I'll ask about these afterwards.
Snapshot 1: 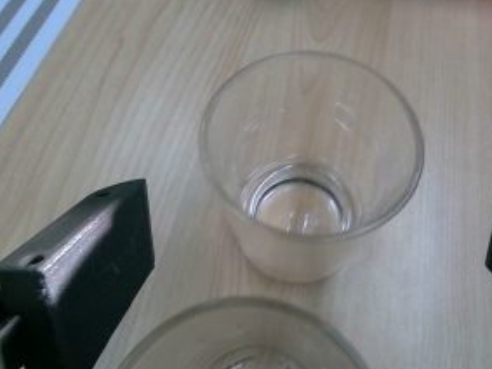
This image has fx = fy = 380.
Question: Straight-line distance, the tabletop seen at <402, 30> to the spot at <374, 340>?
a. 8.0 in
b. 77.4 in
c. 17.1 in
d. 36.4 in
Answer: a

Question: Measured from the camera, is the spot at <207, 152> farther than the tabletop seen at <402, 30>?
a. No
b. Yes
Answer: a

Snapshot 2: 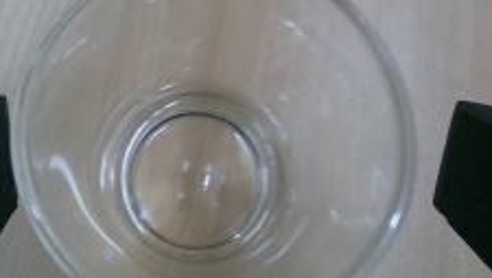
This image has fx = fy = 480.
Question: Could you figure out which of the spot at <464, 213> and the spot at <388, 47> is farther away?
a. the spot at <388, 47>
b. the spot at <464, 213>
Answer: a

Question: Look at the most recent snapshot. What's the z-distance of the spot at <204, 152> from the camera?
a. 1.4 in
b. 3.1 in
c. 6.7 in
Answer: c

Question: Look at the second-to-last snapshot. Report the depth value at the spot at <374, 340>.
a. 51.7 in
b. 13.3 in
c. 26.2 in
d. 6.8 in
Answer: d

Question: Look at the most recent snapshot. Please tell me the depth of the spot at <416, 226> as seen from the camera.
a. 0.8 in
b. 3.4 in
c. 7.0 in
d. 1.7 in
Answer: c

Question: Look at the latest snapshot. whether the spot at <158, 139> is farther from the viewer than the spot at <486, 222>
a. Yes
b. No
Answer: a

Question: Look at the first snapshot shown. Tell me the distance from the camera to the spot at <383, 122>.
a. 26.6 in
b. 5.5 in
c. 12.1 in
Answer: b

